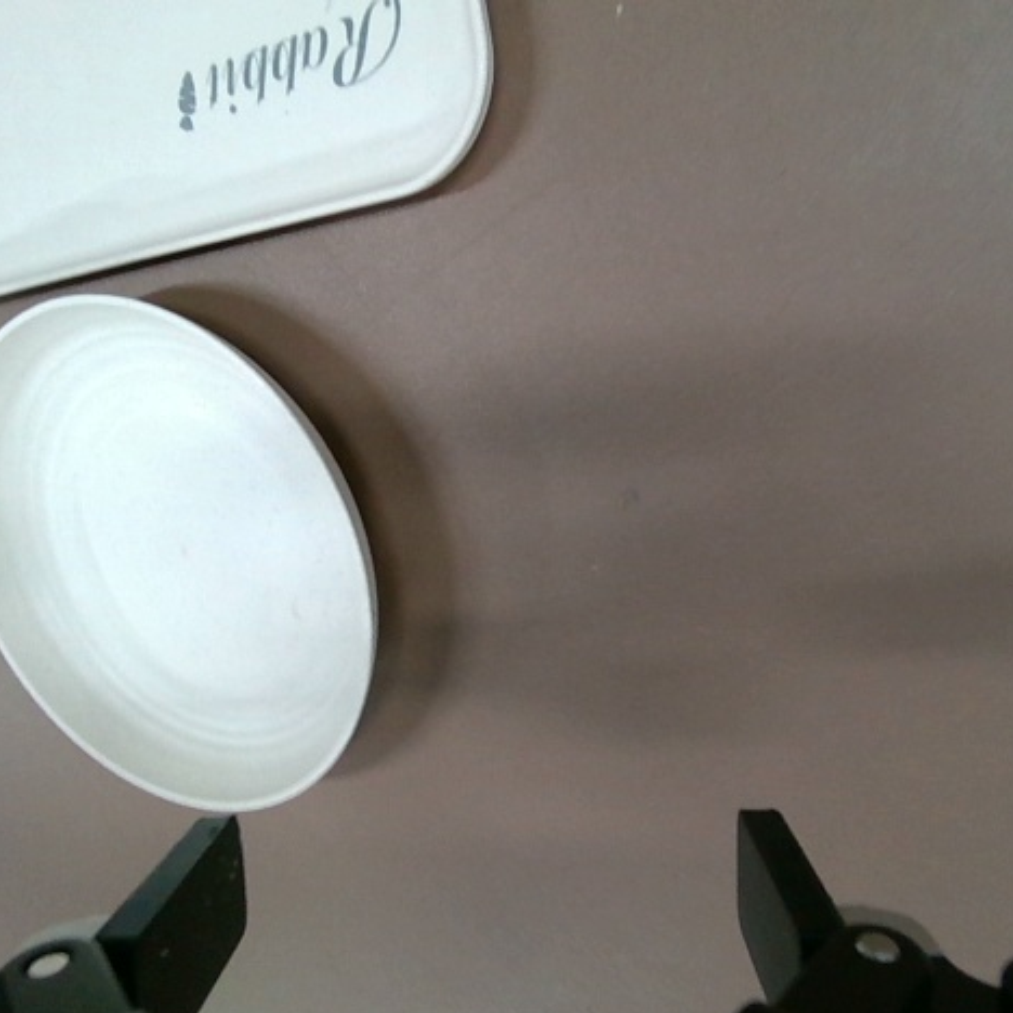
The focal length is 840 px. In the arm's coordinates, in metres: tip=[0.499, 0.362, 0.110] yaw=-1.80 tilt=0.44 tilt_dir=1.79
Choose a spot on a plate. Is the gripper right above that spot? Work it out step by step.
Plate: pixel (163, 546)
Spot straight below the gripper: (648, 616)
Offset right in the image ≈ -0.192 m
Offset up in the image ≈ 0.003 m
Image right, in the arm's axes = (cos(yaw), sin(yaw)) = (cos(-1.80), sin(-1.80)) = (-0.227, -0.974)
Image up, in the arm's axes = (-sin(yaw), cos(yaw)) = (0.974, -0.227)
Move = offset right × image right + offset up × image up = -0.192 × (-0.227, -0.974) + 0.003 × (0.974, -0.227) = (0.047, 0.186) m
Goal = tip + move = (0.499, 0.362) + (0.047, 0.186) = (0.546, 0.548) m
Distance to move = √(0.047² + 0.186²) = 0.192 m
Lined up (within 0.02 m)? 0.192 ≥ 0.02, so no
